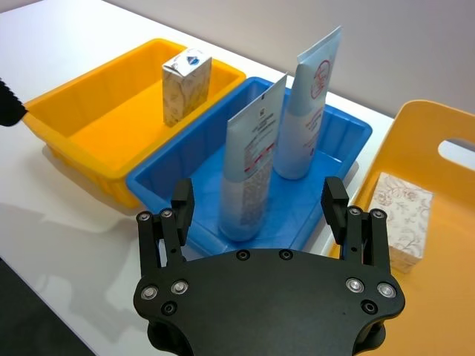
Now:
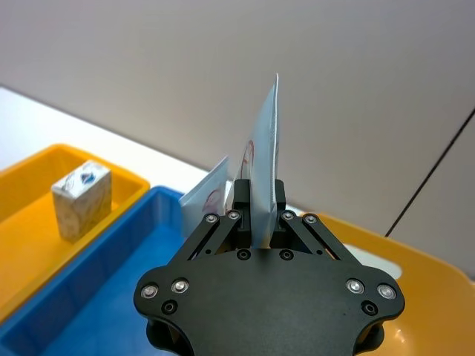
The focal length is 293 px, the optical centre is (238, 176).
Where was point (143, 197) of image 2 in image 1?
[240, 86]
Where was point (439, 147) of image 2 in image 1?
out of view
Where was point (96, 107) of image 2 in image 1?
[184, 9]
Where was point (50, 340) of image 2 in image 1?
[167, 197]
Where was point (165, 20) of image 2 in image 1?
out of view
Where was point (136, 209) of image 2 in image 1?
[234, 95]
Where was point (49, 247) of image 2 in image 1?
[156, 130]
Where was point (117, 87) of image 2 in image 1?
out of view
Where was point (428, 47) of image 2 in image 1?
out of view
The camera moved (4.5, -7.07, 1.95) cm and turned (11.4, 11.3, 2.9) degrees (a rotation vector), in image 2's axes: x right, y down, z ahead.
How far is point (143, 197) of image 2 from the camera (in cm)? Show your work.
In image 1: (240, 86)
Lens distortion: small
Corrected for the turn = (240, 86) rotated by (-11.4, -11.3, -2.9) degrees = (179, 147)
Parallax in y = 147 - 197 = -50 px
Pixels from centre = 147 - 176 = -29 px
Depth = (focal length * move down - pixels from centre * move ahead) / parallax = (293 * (-7.07) - (-29) * 1.95) / (-50) = (-2071.51 - (-56.55)) / (-50) = -2014.96 / (-50) = 40.3 cm
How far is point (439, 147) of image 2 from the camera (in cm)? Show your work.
In image 1: out of view, so can't triangulate
Depth by eye: about 37.0 cm
